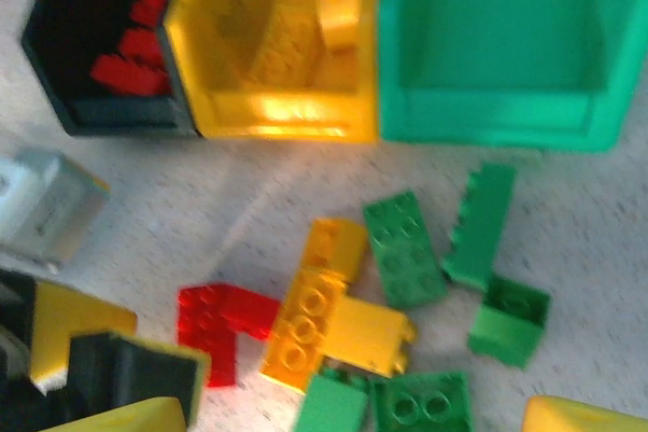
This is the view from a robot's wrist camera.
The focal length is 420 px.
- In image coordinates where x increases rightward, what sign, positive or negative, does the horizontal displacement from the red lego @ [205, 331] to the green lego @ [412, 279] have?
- positive
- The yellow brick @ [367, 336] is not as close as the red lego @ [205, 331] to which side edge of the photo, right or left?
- left
